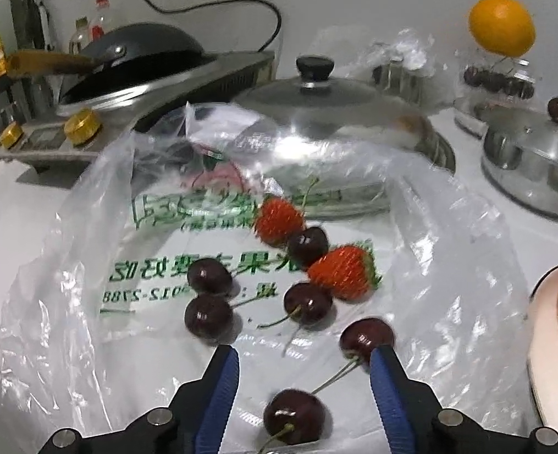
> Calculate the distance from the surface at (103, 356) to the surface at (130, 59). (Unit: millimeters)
460 millimeters
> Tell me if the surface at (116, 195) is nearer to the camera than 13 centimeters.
No
